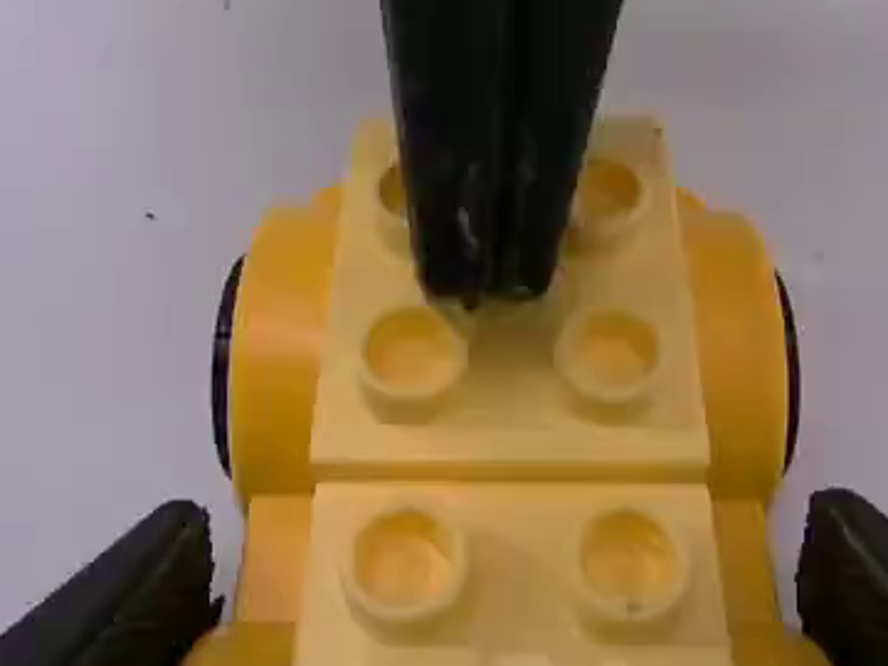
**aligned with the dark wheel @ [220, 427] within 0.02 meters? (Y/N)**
N

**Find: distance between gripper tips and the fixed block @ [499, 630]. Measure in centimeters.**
The fixed block @ [499, 630] is 3 centimeters away.

